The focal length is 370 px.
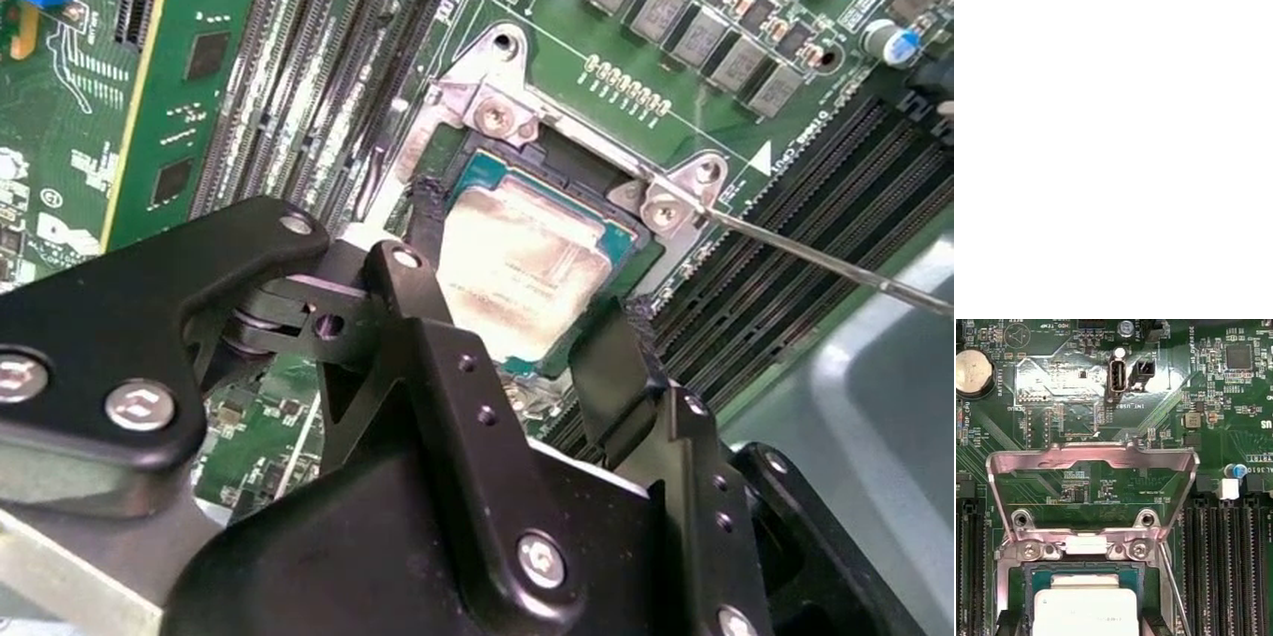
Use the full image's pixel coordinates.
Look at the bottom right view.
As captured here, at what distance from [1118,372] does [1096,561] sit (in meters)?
0.08

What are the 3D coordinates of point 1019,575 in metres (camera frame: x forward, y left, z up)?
(0.156, 0.041, -0.042)

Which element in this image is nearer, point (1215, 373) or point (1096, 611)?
point (1096, 611)

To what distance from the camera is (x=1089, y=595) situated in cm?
15.4

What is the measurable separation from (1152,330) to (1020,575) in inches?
4.78

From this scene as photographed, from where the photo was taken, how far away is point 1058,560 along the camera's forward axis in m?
0.16

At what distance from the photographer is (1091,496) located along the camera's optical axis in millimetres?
166

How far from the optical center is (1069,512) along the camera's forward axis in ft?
0.54

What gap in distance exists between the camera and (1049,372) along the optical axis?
6.59 inches

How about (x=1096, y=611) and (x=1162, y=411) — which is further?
(x=1162, y=411)

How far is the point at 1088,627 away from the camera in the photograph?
0.15 meters

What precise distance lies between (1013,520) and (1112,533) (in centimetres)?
4.4

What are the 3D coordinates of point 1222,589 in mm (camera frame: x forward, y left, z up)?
(167, -46, -48)

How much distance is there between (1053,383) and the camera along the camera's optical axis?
0.17 metres

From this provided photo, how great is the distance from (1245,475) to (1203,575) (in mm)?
46

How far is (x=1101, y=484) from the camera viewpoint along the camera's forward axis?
167 millimetres

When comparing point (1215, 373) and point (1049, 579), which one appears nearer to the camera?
point (1049, 579)
